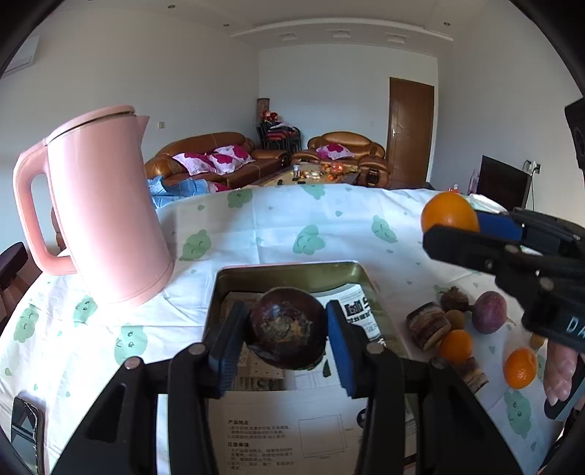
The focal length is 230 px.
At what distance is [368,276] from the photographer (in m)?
0.209

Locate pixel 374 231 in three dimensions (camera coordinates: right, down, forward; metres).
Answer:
(0.158, -0.034, 0.380)

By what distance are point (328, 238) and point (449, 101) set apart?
156.66 inches

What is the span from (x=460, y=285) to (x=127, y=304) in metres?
0.445

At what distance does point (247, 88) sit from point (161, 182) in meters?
3.523

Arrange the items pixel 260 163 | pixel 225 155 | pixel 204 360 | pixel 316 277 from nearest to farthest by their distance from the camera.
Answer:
pixel 204 360, pixel 316 277, pixel 225 155, pixel 260 163

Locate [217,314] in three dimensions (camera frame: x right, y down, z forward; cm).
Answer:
(-6.7, 6.2, 20.4)

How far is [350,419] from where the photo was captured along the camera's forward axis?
12.8cm

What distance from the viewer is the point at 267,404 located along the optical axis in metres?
0.142

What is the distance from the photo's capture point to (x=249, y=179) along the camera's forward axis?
2.523 m

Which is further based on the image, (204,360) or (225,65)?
(225,65)

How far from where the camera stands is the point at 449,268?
0.285 m

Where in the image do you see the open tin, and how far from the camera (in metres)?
[292,270], 0.230 metres

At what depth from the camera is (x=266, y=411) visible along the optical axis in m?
0.137

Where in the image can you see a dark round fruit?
(287, 330)

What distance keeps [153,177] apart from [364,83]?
3825 millimetres

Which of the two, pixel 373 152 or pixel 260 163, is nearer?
pixel 260 163

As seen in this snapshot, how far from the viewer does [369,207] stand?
39.3cm

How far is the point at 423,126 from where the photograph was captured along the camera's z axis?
3.095 meters
